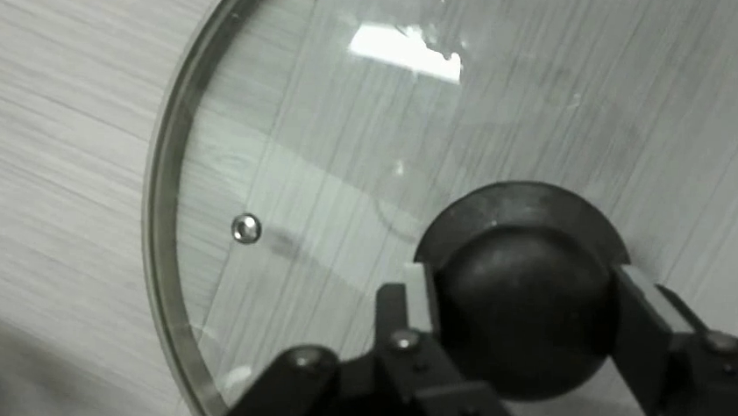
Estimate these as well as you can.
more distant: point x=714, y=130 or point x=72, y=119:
Point x=72, y=119.
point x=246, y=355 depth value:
24 cm.
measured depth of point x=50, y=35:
23 cm.
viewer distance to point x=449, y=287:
16 cm.
